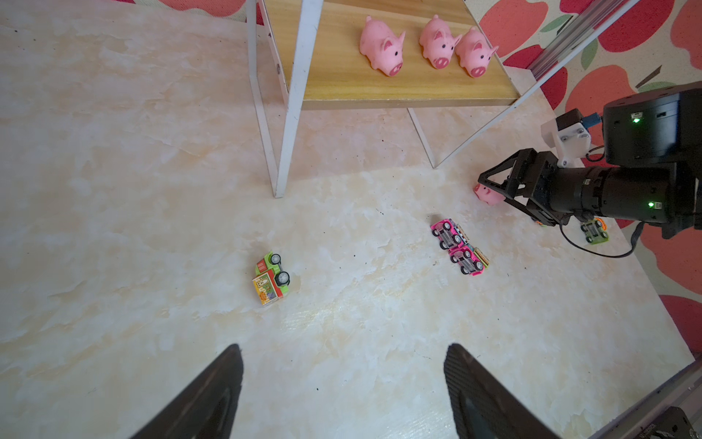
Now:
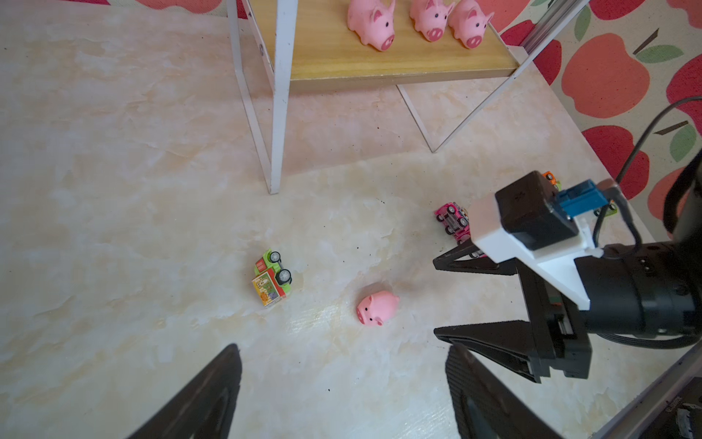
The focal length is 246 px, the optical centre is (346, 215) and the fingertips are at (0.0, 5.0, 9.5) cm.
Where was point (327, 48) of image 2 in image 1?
[339, 70]
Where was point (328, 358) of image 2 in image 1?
[318, 359]
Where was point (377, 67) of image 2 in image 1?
[384, 91]
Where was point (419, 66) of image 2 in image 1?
[424, 92]
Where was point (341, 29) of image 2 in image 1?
[353, 53]
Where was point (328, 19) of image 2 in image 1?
[342, 43]
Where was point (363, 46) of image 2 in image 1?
[373, 70]
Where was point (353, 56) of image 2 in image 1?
[362, 80]
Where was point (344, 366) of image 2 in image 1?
[333, 367]
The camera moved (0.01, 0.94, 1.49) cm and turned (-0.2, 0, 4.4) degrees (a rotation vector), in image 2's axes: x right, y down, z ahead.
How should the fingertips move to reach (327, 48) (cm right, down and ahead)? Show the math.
Match in image 1: (339, 70)
Lens distortion: small
With the camera's turn undone = (339, 70) rotated by (0.2, 0, -4.4) degrees = (328, 70)
Disparity in y = 70 - 48 = 22 px
Pixels from centre = 70 - 215 = -145 px
Depth = (focal length × move down - pixels from centre × move ahead) / disparity = (246 × 0.94 - (-145) × 1.49) / 22 = (231.24 - (-216.05)) / 22 = 447.29 / 22 = 20.3 cm
Right of the camera ≈ -1.5 cm
Down from the camera ≈ -12.9 cm
Offset = (right, down, depth) - fingertips = (-1.5, -12.9, 20.3) - (0.0, 5.0, 9.5) = (-1.5, -17.9, 10.8) cm
Would the fingertips close on that exact spot? no
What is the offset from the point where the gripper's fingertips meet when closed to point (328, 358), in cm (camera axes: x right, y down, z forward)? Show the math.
Match in image 1: (318, 359)
Lens distortion: small
With the camera's turn undone = (318, 359) rotated by (0.2, 0, -4.4) degrees = (329, 360)
Disparity in y = 360 - 358 = 2 px, too small to triangulate
Depth ≈ 26.5 cm
Right of the camera ≈ -1.9 cm
Down from the camera ≈ 14.5 cm
Offset = (right, down, depth) - fingertips = (-1.9, 14.5, 26.5) - (0.0, 5.0, 9.5) = (-1.9, 9.5, 17.0) cm
Would the fingertips close on that exact spot? no
